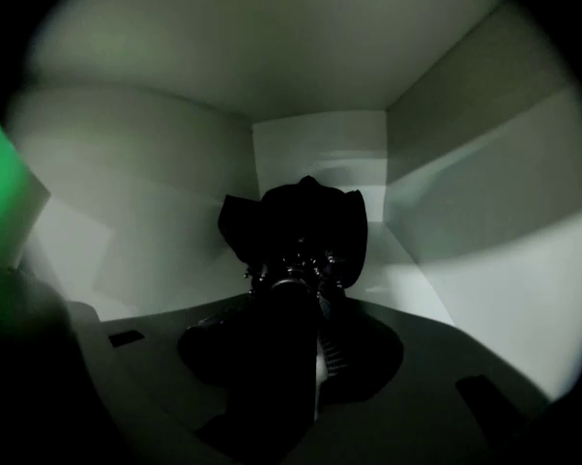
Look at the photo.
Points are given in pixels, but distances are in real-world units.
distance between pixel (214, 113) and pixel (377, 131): 30.6 cm
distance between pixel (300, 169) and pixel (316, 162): 3.9 cm
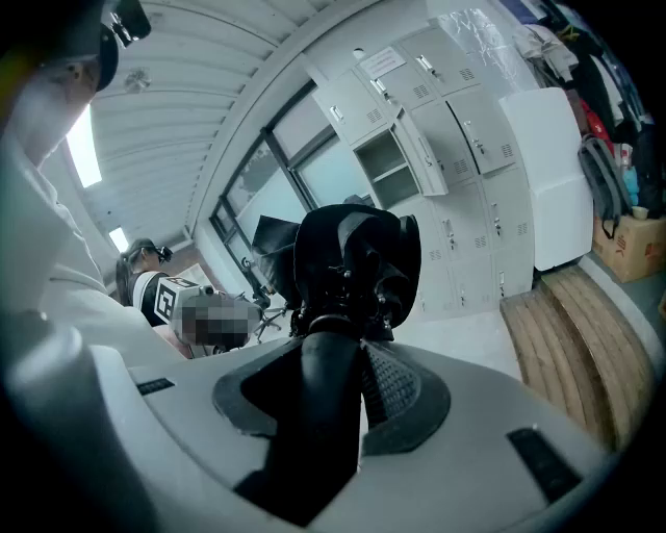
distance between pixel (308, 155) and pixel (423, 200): 147.0 cm
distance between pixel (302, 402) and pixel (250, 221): 302.0 cm
